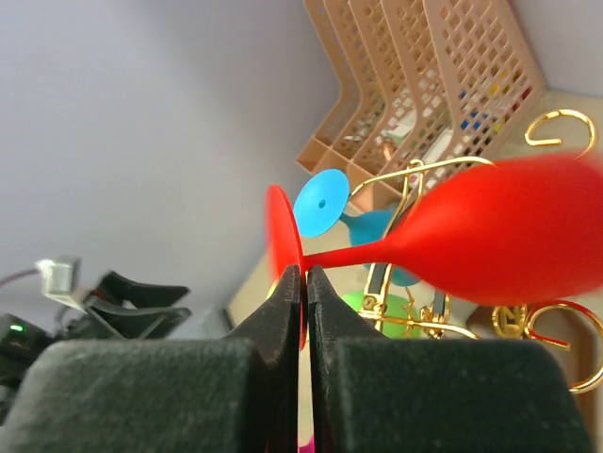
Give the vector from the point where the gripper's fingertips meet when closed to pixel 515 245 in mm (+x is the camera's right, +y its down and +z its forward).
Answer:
(91, -10, 9)

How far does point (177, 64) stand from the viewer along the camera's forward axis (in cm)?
66.8

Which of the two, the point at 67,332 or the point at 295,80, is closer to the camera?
the point at 67,332

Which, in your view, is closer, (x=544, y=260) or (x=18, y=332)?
(x=544, y=260)

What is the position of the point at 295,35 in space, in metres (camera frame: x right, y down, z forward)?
(-0.025, -0.390, 0.732)

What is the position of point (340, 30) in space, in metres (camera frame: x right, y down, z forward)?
(0.056, -0.341, 0.625)

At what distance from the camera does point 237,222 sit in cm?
86.7

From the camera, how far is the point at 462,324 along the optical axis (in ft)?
1.625

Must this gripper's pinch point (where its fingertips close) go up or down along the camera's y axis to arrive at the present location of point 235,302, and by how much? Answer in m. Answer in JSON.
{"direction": "down", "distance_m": 0.160}

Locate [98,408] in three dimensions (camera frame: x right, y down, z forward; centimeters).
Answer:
(-1.8, 1.5, 3.1)

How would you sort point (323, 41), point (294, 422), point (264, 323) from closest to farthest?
point (294, 422)
point (264, 323)
point (323, 41)

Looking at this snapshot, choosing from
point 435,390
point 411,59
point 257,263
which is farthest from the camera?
point 257,263

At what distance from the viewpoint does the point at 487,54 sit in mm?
474

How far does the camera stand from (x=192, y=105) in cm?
71.1

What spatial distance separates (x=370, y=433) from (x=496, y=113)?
1.966 feet

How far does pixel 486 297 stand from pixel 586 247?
46 mm

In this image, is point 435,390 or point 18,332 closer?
point 435,390

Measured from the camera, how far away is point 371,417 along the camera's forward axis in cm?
3.0

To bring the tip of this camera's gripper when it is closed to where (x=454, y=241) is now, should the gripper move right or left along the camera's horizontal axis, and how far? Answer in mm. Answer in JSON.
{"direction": "right", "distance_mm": 67}

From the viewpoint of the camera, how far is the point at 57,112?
624 mm

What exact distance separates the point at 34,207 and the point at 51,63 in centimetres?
25.7

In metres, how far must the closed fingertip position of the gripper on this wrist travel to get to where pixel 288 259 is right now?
0.016

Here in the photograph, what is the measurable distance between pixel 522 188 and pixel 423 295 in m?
0.412

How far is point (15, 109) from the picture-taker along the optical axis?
0.597 meters

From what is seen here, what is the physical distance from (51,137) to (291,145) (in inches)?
18.01

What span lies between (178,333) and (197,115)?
542 millimetres

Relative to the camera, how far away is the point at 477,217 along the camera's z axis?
163 mm
